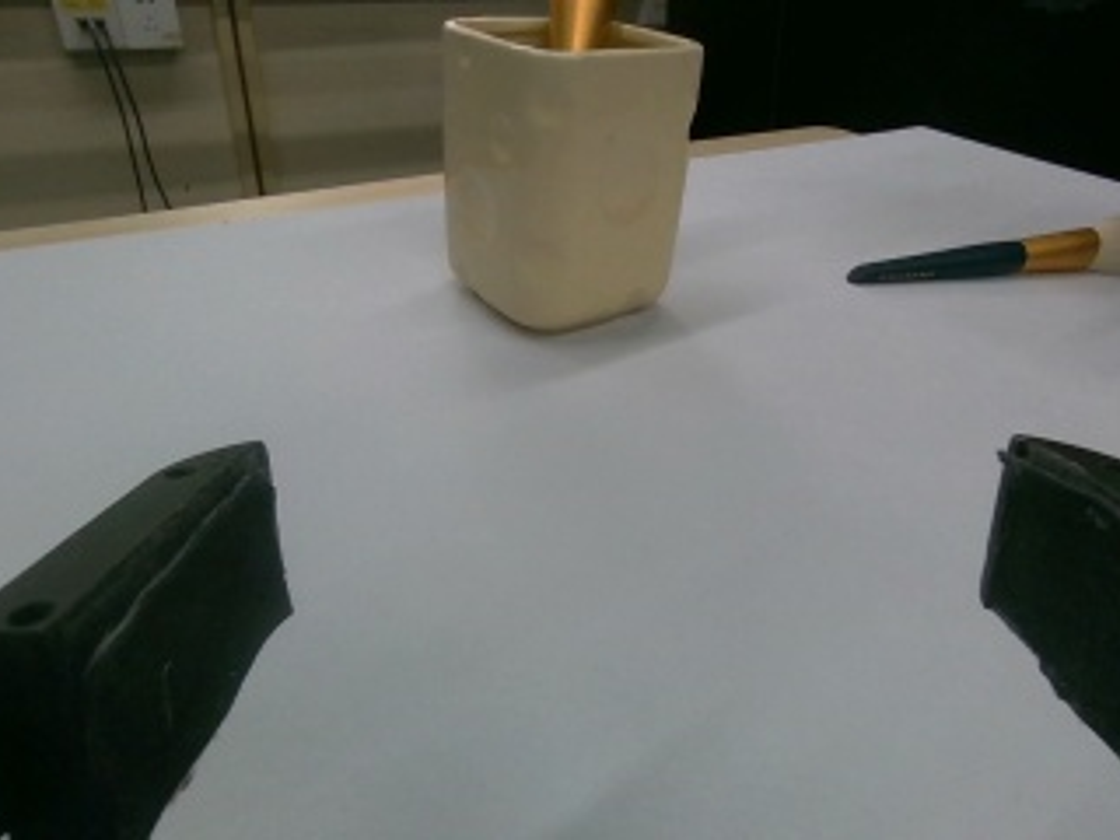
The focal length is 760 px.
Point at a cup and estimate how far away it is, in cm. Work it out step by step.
Pixel: (565, 120)
Edge pixels: (574, 54), (574, 327)
Apparent size = 327 - 54 = 273 px
True size ~ 10.2 cm
Distance from the camera = focal length * true size / apparent size = 760 * 10.2 / 273 = 28.4 cm
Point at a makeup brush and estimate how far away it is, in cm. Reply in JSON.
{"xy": [1100, 250], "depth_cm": 40.0}
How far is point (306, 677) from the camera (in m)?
0.174
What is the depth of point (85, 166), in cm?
123.5
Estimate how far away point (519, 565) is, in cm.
20.7
